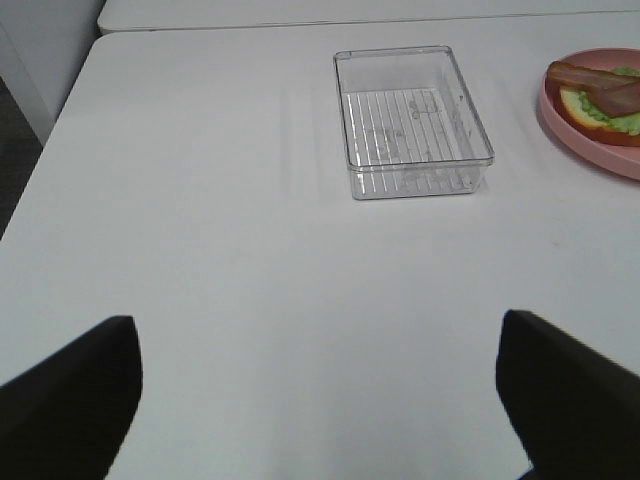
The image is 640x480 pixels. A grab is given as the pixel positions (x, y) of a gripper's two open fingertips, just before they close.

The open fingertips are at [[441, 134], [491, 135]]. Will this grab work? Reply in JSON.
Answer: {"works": true}

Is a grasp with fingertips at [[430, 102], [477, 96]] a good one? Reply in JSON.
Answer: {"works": true}

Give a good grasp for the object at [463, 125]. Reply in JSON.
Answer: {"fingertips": [[438, 117], [481, 116]]}

